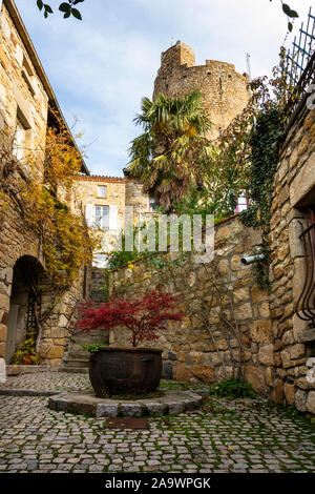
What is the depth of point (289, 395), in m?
3.673
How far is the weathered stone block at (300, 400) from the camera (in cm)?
336.7
